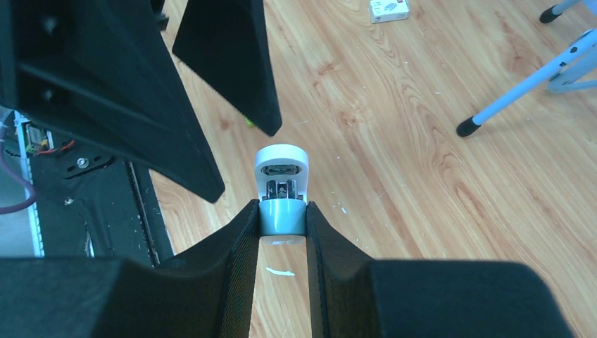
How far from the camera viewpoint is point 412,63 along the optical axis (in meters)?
0.45

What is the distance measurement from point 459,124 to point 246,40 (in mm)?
360

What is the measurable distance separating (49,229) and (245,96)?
0.36 metres

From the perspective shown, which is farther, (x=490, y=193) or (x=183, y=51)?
(x=490, y=193)

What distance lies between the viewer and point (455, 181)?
0.39 meters

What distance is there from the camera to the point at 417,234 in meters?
0.37

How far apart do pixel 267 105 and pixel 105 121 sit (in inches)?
3.09

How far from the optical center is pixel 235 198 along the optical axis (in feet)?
1.26

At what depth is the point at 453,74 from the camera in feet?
1.44

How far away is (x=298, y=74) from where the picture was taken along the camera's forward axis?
0.44 meters

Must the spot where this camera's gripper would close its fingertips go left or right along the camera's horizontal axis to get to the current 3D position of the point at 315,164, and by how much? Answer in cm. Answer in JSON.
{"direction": "right", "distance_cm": 3.2}

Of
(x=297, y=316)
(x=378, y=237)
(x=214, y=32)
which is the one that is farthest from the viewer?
(x=378, y=237)

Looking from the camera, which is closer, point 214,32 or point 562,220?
point 214,32

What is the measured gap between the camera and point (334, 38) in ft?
1.52

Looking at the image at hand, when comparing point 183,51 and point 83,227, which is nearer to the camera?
point 183,51

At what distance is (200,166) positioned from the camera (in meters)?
0.12

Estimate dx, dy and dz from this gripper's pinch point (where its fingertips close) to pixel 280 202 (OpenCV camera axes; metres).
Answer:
(-0.001, -0.005, -0.020)

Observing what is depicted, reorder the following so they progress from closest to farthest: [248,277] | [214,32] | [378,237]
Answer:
[248,277], [214,32], [378,237]

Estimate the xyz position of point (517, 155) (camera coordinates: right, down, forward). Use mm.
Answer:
(294, -16, 397)

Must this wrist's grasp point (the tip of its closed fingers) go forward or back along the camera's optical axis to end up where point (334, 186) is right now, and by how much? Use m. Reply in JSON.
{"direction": "forward", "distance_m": 0.239}

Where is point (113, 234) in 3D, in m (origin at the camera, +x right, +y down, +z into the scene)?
(-0.226, 0.084, 0.372)

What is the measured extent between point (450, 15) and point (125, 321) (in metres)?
0.57

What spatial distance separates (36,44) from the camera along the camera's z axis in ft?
0.31

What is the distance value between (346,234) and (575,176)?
0.31 m

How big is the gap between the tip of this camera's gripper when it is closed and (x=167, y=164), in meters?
0.06

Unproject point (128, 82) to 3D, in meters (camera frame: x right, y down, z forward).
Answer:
(-0.057, -0.029, 0.103)

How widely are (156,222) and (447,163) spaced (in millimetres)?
381
